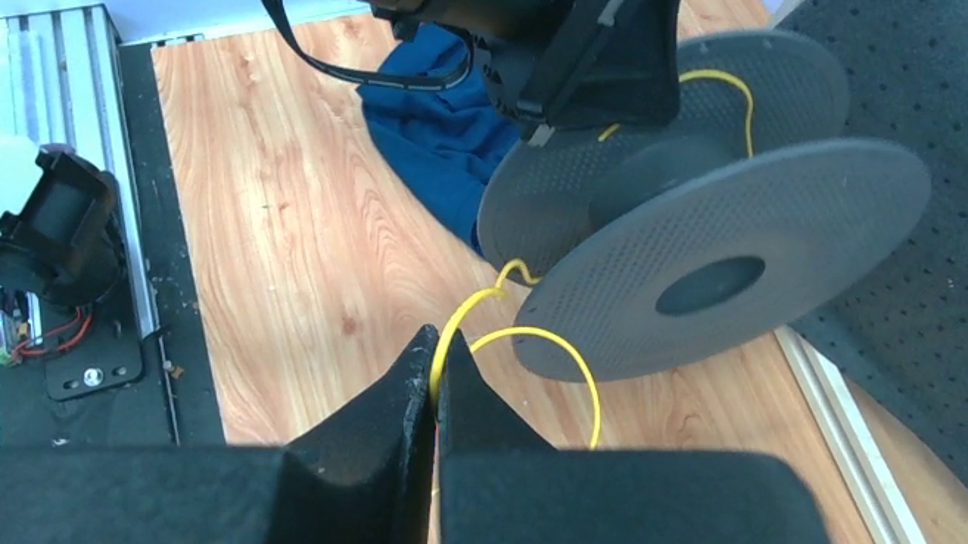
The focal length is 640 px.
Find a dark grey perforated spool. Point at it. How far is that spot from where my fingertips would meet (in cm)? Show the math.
Where the fingertips would meet: pixel (440, 340), depth ≈ 14.9 cm
Dark grey perforated spool: pixel (799, 215), depth ≈ 24.9 cm
Ahead = object depth - fingertip depth = 24.9 - 14.9 = 10.0 cm
Right of the fingertips ≈ 13.8 cm
Down from the fingertips ≈ -3.6 cm
Straight-line distance = sqrt(ahead^2 + right^2 + down^2) = sqrt(10.0^2 + 13.8^2 + (-3.6)^2) = 17.4 cm
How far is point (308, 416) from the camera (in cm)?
50.4
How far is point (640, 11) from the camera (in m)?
0.217
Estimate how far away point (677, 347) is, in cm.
34.7
